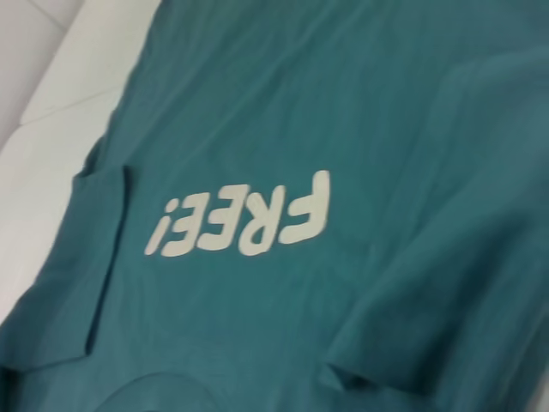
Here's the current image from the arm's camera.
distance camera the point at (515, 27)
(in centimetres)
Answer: Measured from the camera, the point at (515, 27) is 29.0 cm away.
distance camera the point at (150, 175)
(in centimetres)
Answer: Measured from the camera, the point at (150, 175) is 47.6 cm away.
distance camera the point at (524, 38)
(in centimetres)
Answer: Measured from the camera, the point at (524, 38) is 28.1 cm away.
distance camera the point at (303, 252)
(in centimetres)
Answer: Measured from the camera, the point at (303, 252) is 30.8 cm away.
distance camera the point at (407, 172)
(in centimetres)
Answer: Measured from the camera, the point at (407, 172) is 28.6 cm away.
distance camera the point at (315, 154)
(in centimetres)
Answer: Measured from the camera, the point at (315, 154) is 34.6 cm away.
